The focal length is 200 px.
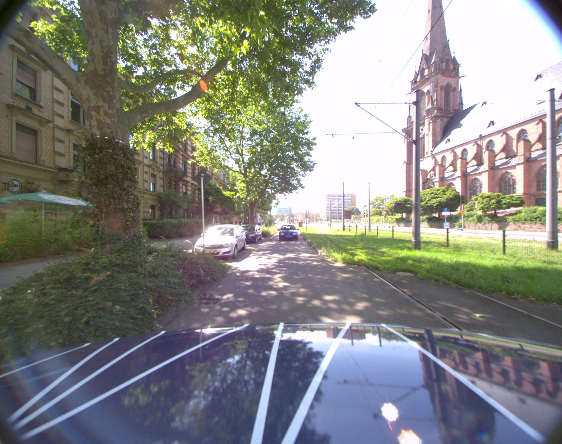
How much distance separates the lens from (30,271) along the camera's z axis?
6.67 metres

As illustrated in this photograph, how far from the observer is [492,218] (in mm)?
28719

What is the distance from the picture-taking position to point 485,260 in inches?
297

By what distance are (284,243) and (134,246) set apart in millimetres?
12444

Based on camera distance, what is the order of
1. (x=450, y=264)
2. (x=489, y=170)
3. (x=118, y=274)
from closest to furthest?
(x=118, y=274) < (x=450, y=264) < (x=489, y=170)

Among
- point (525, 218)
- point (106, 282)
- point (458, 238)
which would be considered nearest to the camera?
point (106, 282)

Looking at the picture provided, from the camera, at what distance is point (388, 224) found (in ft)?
185

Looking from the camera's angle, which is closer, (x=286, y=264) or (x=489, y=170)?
(x=286, y=264)

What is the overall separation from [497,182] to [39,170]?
64.3 m

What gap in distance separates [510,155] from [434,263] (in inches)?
2174

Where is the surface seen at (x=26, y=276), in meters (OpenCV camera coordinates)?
(-7.82, 1.61, 6.04)

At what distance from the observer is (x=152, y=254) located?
5.04 m

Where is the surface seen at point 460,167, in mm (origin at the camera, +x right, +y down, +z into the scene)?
(40632, -13030, 45034)

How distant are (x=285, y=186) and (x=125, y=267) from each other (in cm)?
1795

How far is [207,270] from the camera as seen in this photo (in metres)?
5.25

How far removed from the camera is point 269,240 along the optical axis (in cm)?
1935

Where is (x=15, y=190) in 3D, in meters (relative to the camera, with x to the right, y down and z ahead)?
(-14.58, -1.82, 10.80)

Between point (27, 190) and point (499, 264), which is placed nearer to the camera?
point (499, 264)

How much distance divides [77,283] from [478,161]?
6650 centimetres

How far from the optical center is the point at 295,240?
17.9 m

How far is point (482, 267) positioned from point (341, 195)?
23.4m

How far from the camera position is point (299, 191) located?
22.9 metres

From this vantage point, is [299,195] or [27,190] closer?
[27,190]
